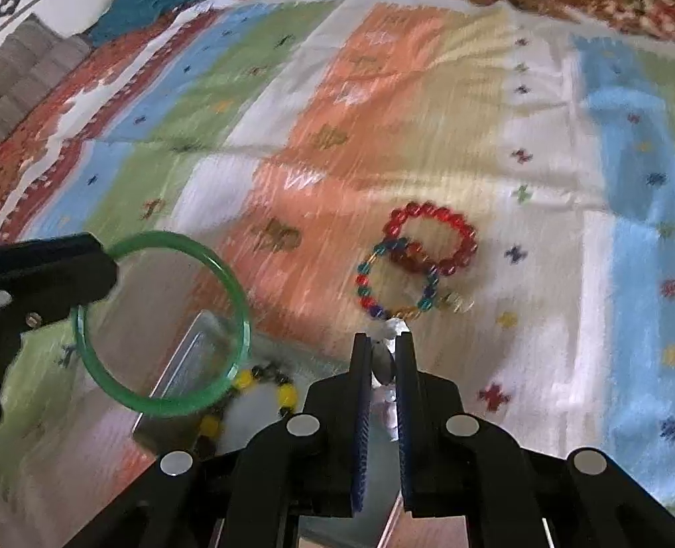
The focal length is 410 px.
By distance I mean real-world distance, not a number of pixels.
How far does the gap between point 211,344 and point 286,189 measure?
167 millimetres

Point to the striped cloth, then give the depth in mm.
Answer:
[622,216], 285 mm

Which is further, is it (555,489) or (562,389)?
(562,389)

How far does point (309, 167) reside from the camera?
1.203ft

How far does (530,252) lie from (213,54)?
1.706 ft

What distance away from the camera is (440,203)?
12.77 inches

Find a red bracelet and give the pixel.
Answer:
(437, 236)

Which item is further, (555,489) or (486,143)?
(486,143)

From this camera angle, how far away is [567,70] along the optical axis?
1.335 feet

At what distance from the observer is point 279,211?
0.347 m

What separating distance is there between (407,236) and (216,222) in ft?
0.543

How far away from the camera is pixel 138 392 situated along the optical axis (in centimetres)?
26.7

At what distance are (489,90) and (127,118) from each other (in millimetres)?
465

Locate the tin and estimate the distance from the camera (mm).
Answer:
(205, 348), 237 mm

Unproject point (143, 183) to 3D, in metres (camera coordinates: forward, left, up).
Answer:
(0.389, 0.207, 0.091)

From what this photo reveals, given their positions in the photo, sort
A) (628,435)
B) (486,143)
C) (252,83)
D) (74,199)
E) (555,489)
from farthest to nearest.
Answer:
(252,83), (74,199), (486,143), (628,435), (555,489)

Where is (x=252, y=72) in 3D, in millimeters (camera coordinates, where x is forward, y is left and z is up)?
(476, 117, 257)

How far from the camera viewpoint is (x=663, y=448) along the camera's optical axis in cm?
19.2

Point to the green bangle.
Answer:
(165, 322)

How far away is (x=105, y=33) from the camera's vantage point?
668 mm

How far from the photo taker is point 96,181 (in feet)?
1.359
